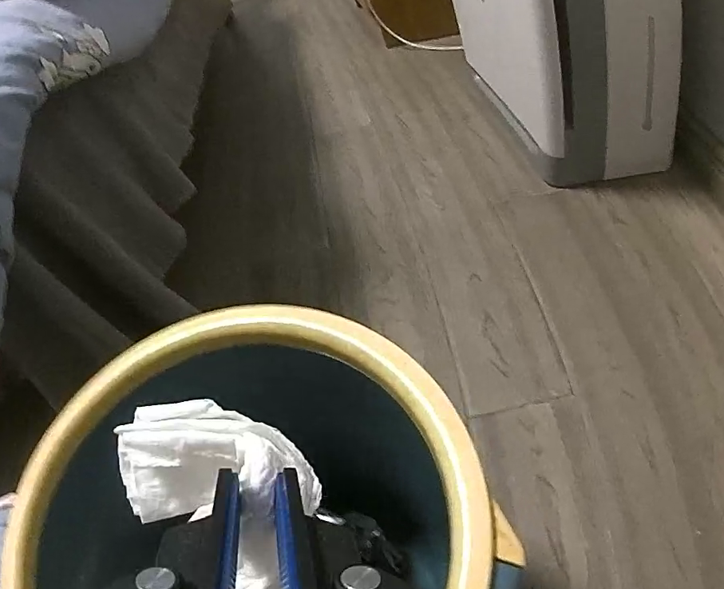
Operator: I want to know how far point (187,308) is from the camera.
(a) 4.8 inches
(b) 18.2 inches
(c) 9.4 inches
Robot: b
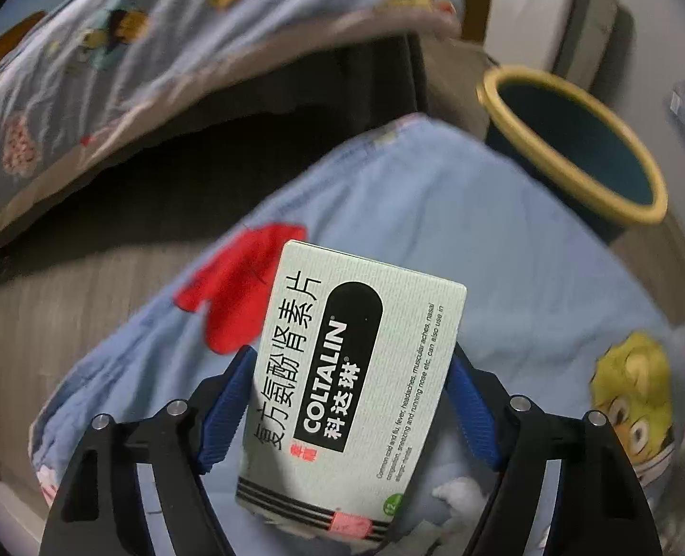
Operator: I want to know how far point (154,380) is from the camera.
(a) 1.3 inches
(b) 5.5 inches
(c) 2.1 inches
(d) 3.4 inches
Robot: b
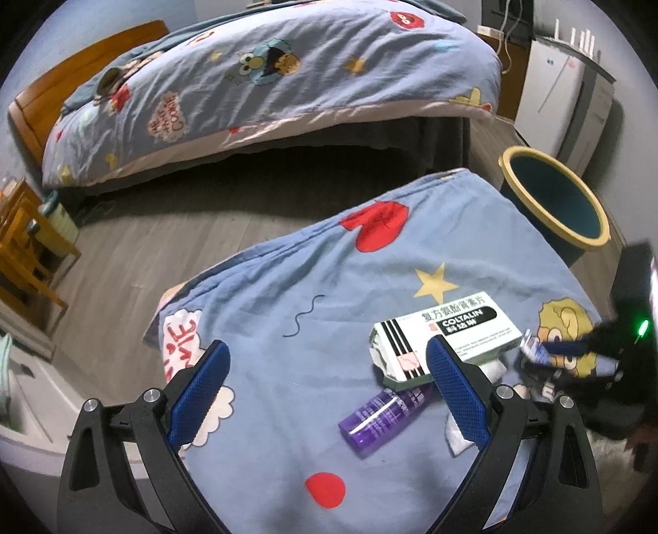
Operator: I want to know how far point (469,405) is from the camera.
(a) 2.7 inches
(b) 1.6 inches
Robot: a
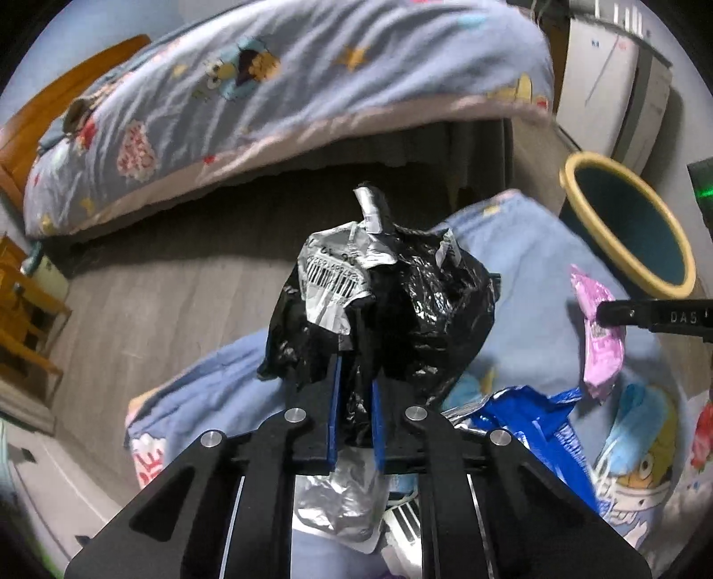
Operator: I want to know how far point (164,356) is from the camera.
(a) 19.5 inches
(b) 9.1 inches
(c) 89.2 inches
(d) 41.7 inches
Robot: a
